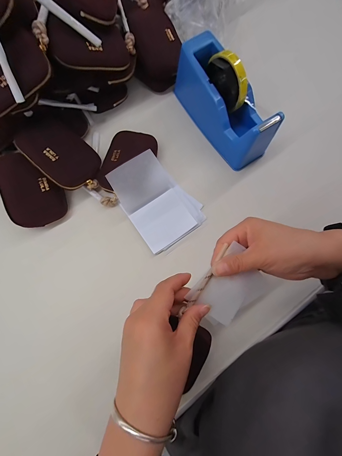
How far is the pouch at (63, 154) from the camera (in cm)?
34.4
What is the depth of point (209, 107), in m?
0.324
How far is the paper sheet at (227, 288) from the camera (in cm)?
24.9
